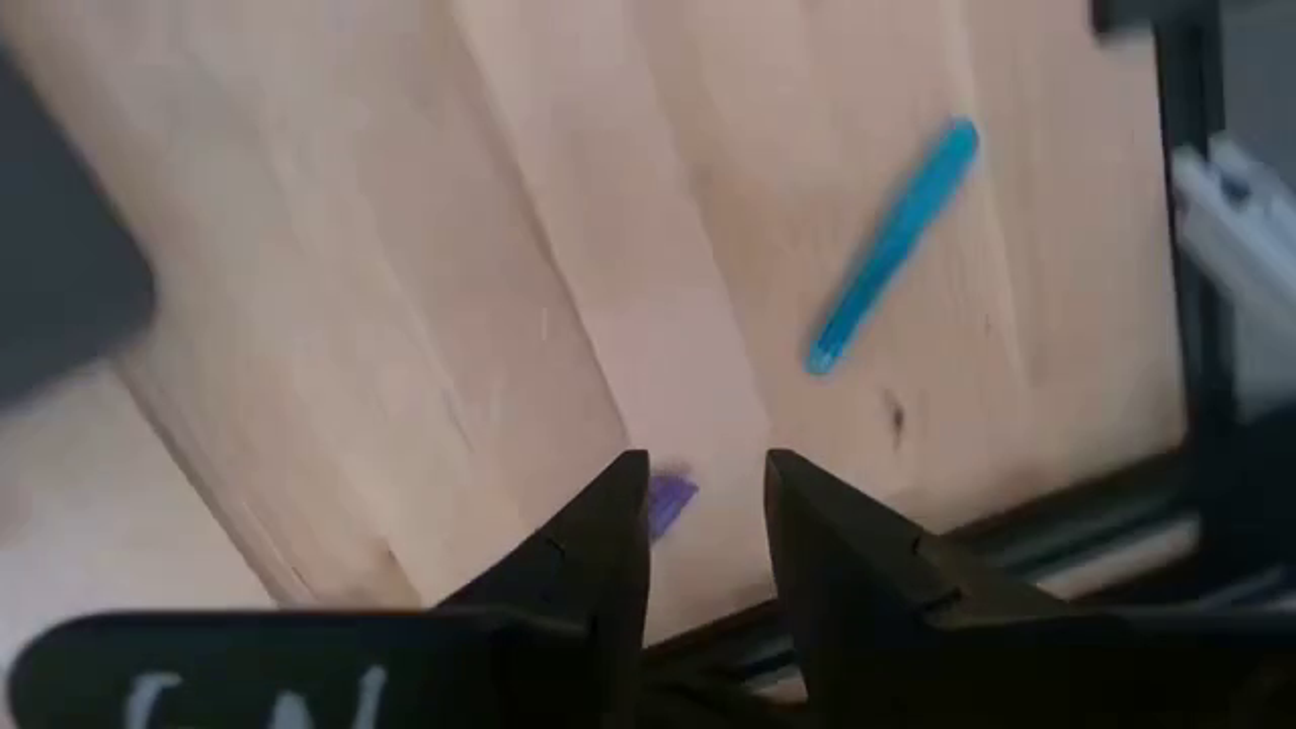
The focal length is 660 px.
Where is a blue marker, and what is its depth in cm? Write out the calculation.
Location: (934, 185)
Opposite edges: (806, 367), (975, 127)
Size in pixels = √((975 − 806)² + (367 − 127)²) = 294 px
Physical size ≈ 9.1 cm
Depth = focal length × physical size ÷ size in pixels = 660 × 9.1 ÷ 294 = 20.4 cm
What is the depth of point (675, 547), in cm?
23.8
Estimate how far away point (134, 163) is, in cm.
17.9
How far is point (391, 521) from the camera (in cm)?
22.1
